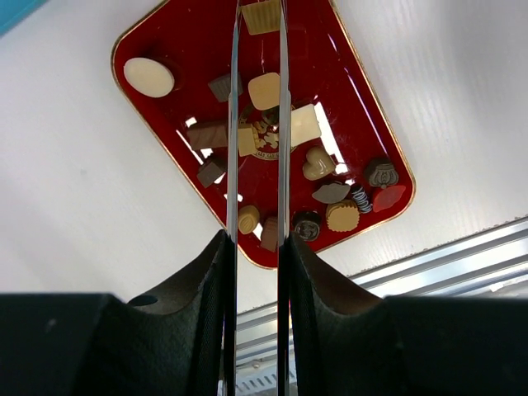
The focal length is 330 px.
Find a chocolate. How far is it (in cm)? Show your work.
Location: (206, 135)
Opposite edges: (206, 122), (209, 147)
Span in the image = sqrt((209 - 206)**2 + (147 - 122)**2) = 25 px
Real span ~ 2.1 cm
Distance = focal length * real span / span in the image = 330 * 2.1 / 25 = 27.7 cm
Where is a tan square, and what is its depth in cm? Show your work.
Location: (265, 87)
Opposite edges: (264, 74), (264, 110)
Span in the image = 110 - 74 = 36 px
Real span ~ 2.7 cm
Distance = focal length * real span / span in the image = 330 * 2.7 / 36 = 24.8 cm
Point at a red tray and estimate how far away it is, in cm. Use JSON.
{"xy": [187, 33], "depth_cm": 24.8}
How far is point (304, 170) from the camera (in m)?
0.283
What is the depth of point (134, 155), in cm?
29.8
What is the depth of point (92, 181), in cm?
31.2
